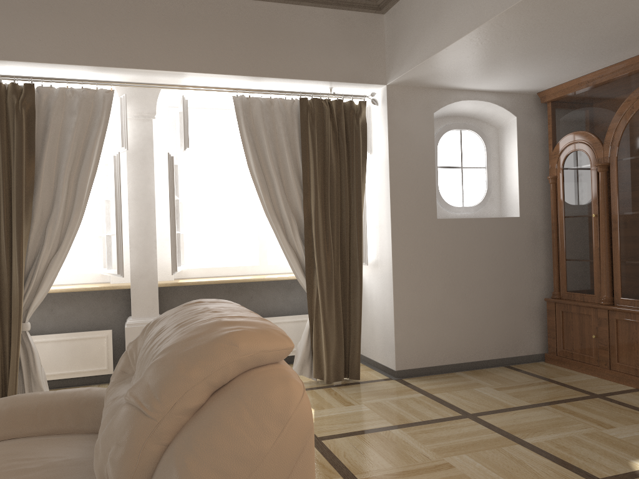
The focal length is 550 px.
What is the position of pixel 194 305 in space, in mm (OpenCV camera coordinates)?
(-445, 234, 1968)

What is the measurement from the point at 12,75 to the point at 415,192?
2.96 meters

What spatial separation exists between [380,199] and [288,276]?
103cm

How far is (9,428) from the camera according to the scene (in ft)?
6.22

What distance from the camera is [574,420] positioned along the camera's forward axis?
3.25 metres

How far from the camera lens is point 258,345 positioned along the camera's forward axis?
1379 millimetres

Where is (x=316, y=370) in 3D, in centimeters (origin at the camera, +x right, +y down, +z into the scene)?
(-2, 100, 422)

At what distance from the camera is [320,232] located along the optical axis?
4.19 meters

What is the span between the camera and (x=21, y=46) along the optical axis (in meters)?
3.52

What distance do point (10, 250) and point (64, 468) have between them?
2.45 metres

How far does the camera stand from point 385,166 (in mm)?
4400

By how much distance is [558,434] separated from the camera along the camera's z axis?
119 inches

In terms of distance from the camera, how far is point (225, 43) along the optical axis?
3934 mm

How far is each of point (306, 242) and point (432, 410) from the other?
4.97 feet

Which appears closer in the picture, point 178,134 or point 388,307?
point 388,307

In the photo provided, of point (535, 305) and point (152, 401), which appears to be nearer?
point (152, 401)

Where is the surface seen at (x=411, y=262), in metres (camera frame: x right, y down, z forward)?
(0.73, 0.18, 4.39)

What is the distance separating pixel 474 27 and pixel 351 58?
4.02 feet

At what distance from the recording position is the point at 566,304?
4487 millimetres

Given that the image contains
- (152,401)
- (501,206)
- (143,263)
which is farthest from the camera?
(501,206)

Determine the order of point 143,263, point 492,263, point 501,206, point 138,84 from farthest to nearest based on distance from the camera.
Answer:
point 501,206, point 492,263, point 143,263, point 138,84

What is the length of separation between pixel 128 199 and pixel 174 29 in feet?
4.26

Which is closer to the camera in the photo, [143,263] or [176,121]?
[143,263]
